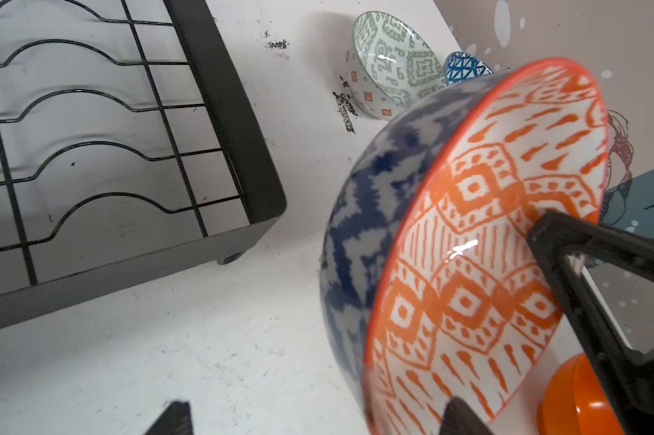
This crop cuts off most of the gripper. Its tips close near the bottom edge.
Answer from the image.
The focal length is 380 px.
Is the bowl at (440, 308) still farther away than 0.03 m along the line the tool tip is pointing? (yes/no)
yes
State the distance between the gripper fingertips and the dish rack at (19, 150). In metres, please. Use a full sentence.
The Euclidean distance from the gripper fingertips to the dish rack at (19, 150) is 0.228 m.
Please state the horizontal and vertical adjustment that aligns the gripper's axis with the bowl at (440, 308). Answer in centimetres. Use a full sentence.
To line the gripper up with the bowl at (440, 308) in its own frame, it should move 5.4 cm right and 2.4 cm down.
